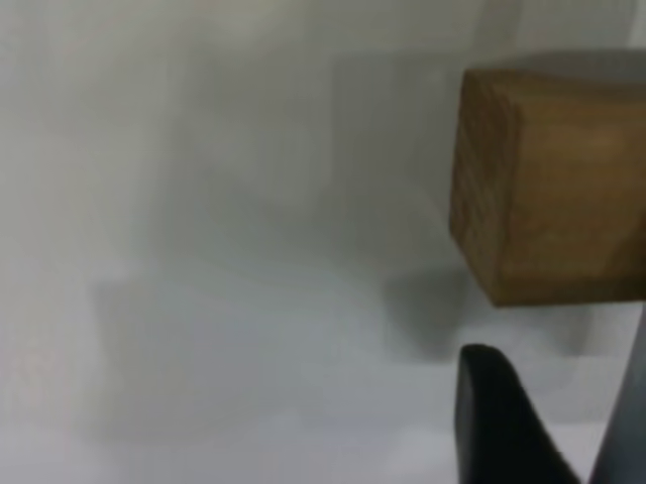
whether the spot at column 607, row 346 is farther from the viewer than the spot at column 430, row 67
yep
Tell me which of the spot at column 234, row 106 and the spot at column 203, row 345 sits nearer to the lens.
spot at column 234, row 106
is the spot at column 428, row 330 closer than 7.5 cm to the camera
nope
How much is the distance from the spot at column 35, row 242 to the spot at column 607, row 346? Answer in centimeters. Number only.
13.8
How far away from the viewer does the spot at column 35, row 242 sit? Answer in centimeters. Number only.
13.6
